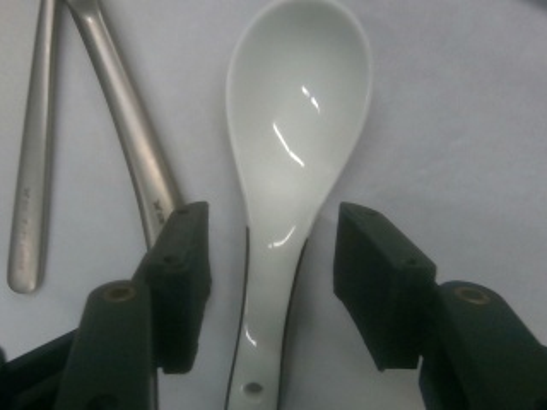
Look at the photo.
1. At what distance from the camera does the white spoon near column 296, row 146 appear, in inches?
4.5
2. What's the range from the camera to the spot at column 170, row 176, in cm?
12.4
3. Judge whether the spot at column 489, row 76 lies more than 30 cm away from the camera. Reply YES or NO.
NO
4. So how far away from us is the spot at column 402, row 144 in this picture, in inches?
4.9
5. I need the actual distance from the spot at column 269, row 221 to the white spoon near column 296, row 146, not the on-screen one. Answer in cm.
2.4
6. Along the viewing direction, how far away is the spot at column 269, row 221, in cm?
11.5
